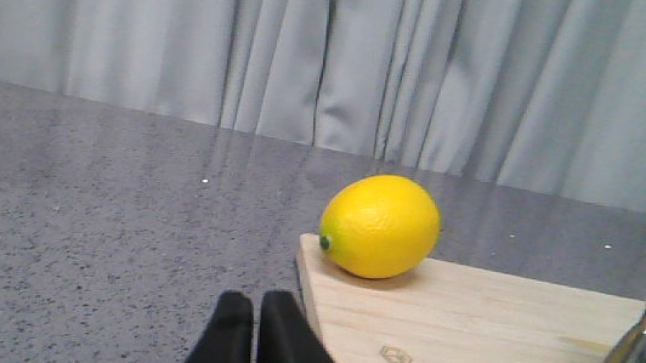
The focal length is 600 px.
I need to move sideways to line up with the yellow lemon at (380, 225), and the move is 0.079 m right.
Depth-wise, along the approach, the wooden board at (469, 357) lies in front of the fingers by 0.180 m.
Horizontally, the wooden board at (469, 357) is offset from the gripper to the right.
Looking down the gripper's axis, the fingertips are behind the yellow lemon at (380, 225) by 0.235 m.
